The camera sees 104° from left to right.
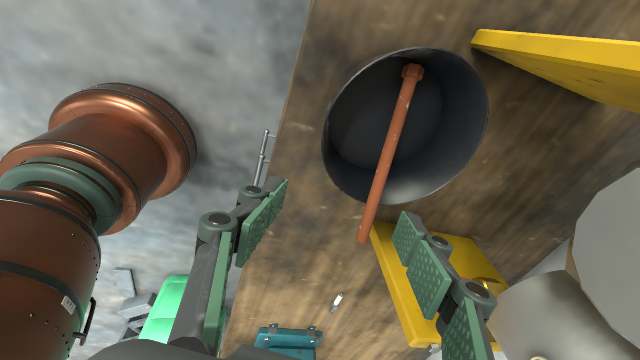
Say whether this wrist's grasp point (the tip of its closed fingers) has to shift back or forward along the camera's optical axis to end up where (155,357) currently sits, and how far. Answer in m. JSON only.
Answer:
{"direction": "back", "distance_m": 0.131}

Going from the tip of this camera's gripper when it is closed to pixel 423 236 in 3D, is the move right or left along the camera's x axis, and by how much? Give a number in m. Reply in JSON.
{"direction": "right", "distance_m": 0.048}

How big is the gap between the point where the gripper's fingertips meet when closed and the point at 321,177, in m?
0.241

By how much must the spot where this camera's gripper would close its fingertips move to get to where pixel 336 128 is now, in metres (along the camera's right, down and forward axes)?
(0.010, -0.100, 0.191)

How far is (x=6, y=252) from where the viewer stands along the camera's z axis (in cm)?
47.2

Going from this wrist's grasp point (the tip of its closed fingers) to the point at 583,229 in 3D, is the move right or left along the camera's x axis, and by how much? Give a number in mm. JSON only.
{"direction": "right", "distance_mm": 167}

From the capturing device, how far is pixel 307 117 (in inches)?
13.72

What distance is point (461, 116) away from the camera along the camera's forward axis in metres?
0.327

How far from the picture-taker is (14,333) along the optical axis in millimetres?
426

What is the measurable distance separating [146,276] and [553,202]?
2183 millimetres

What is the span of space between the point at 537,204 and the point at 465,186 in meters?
0.177

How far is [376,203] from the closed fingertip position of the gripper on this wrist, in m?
0.174

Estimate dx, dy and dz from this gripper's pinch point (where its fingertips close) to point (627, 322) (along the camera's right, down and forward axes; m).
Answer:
(0.163, 0.055, -0.024)

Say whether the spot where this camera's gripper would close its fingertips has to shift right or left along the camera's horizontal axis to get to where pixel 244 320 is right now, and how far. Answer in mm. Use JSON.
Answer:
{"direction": "left", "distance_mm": 199}

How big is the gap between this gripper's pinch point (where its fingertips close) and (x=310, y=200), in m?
0.264

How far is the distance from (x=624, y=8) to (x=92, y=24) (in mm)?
1446

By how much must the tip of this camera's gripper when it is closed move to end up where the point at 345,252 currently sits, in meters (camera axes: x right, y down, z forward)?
(0.039, 0.122, 0.346)

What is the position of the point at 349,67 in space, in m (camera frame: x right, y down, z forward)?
(0.037, -0.143, 0.318)

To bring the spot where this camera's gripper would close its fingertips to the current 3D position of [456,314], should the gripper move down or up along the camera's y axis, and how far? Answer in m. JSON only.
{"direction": "down", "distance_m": 0.027}

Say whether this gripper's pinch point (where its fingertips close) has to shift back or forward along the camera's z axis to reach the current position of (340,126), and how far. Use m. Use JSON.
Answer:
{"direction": "forward", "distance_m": 0.190}
